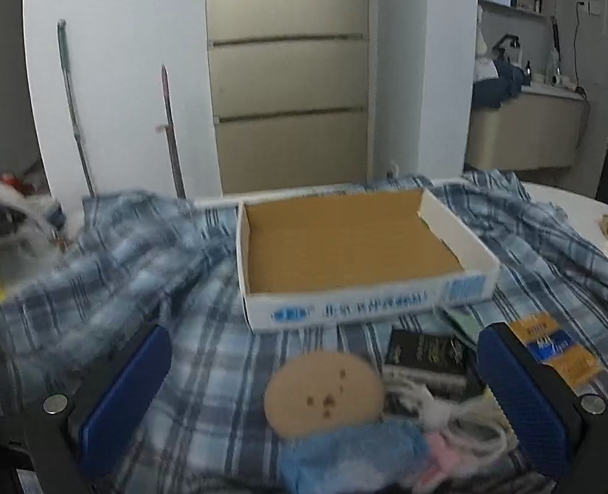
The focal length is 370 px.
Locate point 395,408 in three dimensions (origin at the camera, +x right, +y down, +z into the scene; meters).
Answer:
(0.063, 0.115, 0.238)

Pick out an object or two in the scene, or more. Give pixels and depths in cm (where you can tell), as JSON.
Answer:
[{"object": "blue plaid shirt", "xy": [182, 270], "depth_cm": 35.8}, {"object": "empty shallow cardboard box", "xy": [356, 252], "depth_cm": 41.0}, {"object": "fridge", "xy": [287, 6], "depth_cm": 94.0}, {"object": "small plush doll", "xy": [326, 392], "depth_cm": 23.5}, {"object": "white cable", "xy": [452, 413]}]

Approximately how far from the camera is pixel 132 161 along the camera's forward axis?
1566mm

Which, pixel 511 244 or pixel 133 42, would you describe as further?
pixel 133 42

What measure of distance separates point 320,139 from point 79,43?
118.6 centimetres

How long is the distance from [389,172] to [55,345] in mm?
1604

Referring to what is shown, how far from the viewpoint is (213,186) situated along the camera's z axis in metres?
1.727

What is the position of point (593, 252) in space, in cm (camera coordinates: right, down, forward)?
(32.2, 1.4, 31.8)

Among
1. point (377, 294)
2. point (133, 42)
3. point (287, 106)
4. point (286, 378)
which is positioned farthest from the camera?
point (133, 42)

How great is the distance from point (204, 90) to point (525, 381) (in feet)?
5.420

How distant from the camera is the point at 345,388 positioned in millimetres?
236

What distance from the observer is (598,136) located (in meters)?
1.497

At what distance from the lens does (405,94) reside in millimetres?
1393

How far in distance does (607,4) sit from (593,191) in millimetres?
1106

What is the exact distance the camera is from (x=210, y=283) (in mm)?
365

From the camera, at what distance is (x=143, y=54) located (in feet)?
4.349

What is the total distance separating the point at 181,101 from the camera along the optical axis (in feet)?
4.851

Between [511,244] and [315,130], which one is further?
[315,130]
